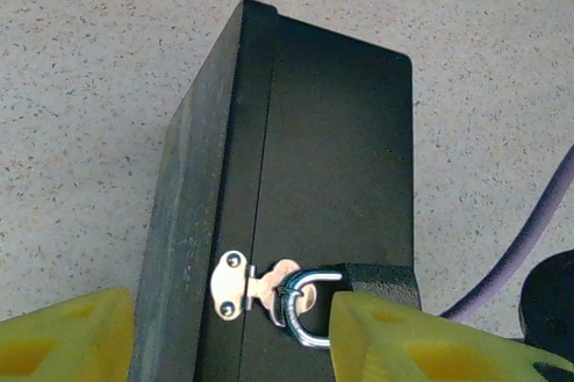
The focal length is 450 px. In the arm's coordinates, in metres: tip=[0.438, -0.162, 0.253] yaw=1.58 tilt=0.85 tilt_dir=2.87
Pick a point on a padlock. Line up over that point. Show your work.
Padlock: pixel (381, 279)
Spot straight below the gripper: (143, 307)
Gap right in the image ≈ 0.072 m
Gap up in the image ≈ 0.010 m
Image right, in the arm's axes = (cos(yaw), sin(yaw)) = (cos(1.58), sin(1.58)) = (-0.009, 1.000)
Image up, in the arm's axes = (-sin(yaw), cos(yaw)) = (-1.000, -0.009)
Move = gap right × image right + gap up × image up = 0.072 × (-0.009, 1.000) + 0.010 × (-1.000, -0.009) = (-0.011, 0.072) m
New position = tip + move = (0.438, -0.162) + (-0.011, 0.072) = (0.427, -0.090) m
Distance to move = √((-0.011)² + 0.072²) = 0.073 m
Lined up before moving (within 0.02 m)? 0.073 ≥ 0.02, so no
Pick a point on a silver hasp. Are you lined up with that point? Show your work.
Silver hasp: pixel (242, 285)
Spot straight below the gripper: (143, 307)
Gap right in the image ≈ 0.023 m
Gap up in the image ≈ 0.008 m
Image right, in the arm's axes = (cos(yaw), sin(yaw)) = (cos(1.58), sin(1.58)) = (-0.009, 1.000)
Image up, in the arm's axes = (-sin(yaw), cos(yaw)) = (-1.000, -0.009)
Move = gap right × image right + gap up × image up = 0.023 × (-0.009, 1.000) + 0.008 × (-1.000, -0.009) = (-0.008, 0.023) m
New position = tip + move = (0.438, -0.162) + (-0.008, 0.023) = (0.430, -0.139) m
Distance to move = √((-0.008)² + 0.023²) = 0.024 m
Lined up (within 0.02 m)? 0.024 ≥ 0.02, so no
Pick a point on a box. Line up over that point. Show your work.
Box: pixel (317, 137)
Spot straight below the gripper: (143, 307)
Gap right in the image ≈ 0.055 m
Gap up in the image ≈ 0.066 m
Image right, in the arm's axes = (cos(yaw), sin(yaw)) = (cos(1.58), sin(1.58)) = (-0.009, 1.000)
Image up, in the arm's axes = (-sin(yaw), cos(yaw)) = (-1.000, -0.009)
Move = gap right × image right + gap up × image up = 0.055 × (-0.009, 1.000) + 0.066 × (-1.000, -0.009) = (-0.066, 0.054) m
New position = tip + move = (0.438, -0.162) + (-0.066, 0.054) = (0.372, -0.108) m
Distance to move = √((-0.066)² + 0.054²) = 0.085 m
Lined up before moving (within 0.02 m)? 0.085 ≥ 0.02, so no
